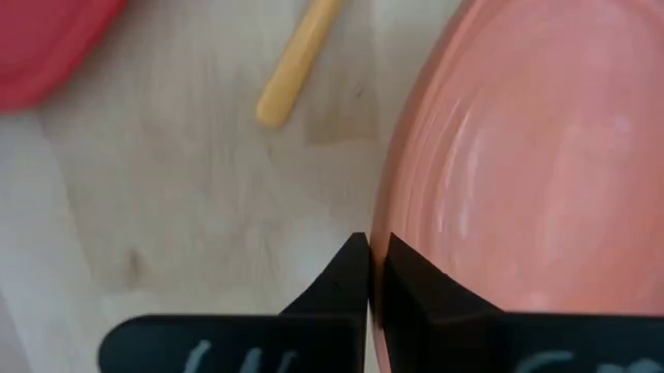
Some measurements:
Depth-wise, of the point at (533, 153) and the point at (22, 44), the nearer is the point at (533, 153).
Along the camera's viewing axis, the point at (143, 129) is 18.1 centimetres out.
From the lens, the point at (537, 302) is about 13.4 centimetres away.
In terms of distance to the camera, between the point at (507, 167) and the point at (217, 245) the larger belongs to the point at (217, 245).
